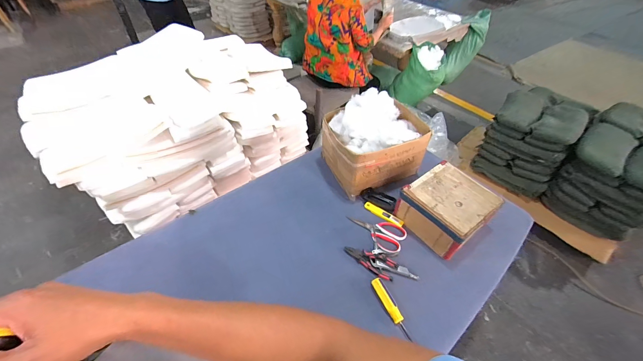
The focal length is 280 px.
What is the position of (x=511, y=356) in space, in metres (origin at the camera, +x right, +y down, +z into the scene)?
(0.930, 0.860, 1.343)

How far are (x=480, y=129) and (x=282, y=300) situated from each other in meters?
2.52

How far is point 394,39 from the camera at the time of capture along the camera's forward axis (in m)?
2.16

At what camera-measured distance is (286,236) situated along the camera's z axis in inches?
34.82

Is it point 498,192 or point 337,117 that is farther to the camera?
point 498,192

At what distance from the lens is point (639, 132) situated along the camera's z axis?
1576mm

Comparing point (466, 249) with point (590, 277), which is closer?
point (466, 249)

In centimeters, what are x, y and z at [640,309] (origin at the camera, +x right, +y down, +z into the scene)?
(167.2, 68.0, 143.7)

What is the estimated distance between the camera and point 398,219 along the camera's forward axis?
898mm

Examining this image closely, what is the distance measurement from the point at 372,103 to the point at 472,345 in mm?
1320

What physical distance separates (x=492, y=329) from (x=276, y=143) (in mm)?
1522

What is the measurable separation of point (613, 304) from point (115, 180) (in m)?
2.58

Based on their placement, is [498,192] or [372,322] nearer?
[372,322]

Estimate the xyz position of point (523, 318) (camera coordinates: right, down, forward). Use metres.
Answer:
(1.083, 0.739, 1.472)

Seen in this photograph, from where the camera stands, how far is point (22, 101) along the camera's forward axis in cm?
122.3

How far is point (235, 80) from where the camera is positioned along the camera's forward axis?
4.681ft

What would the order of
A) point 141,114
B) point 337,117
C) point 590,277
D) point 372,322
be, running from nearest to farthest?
point 372,322, point 337,117, point 141,114, point 590,277

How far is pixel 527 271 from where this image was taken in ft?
5.50

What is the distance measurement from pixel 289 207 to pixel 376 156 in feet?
1.09

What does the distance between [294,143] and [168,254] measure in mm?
1066

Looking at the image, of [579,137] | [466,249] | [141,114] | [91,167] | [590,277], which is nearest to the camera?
[466,249]

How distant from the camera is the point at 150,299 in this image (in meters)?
0.28

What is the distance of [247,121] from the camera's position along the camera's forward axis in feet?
4.83
